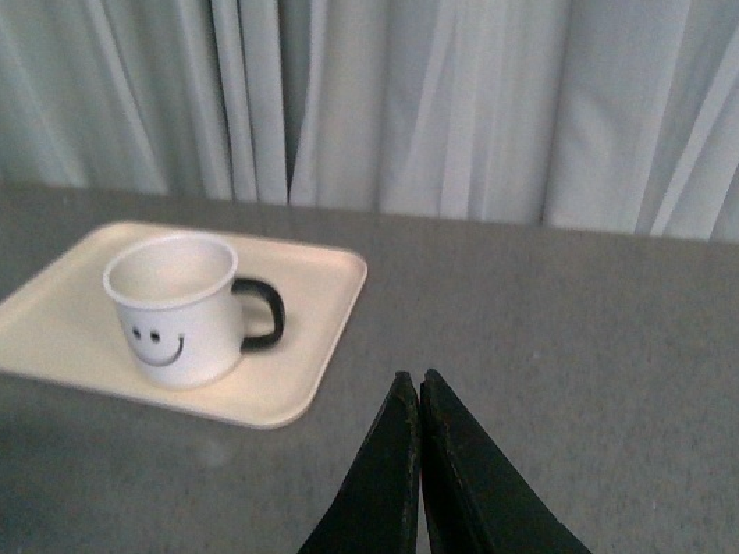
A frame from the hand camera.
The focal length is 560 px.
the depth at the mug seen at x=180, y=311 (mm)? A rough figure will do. 377 mm
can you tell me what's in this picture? A white mug with a smiley face and a black handle sits on a cream tray on a dark grey surface, with pale curtains behind and dark gripper fingers in front.
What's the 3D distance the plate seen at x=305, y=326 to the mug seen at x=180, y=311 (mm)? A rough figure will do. 137 mm
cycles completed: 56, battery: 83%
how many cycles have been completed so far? 56 cycles
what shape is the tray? a rectangle with rounded corners
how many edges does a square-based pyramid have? eight edges
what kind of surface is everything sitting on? It's a flat, dark grey surface with a pale curtain behind it.
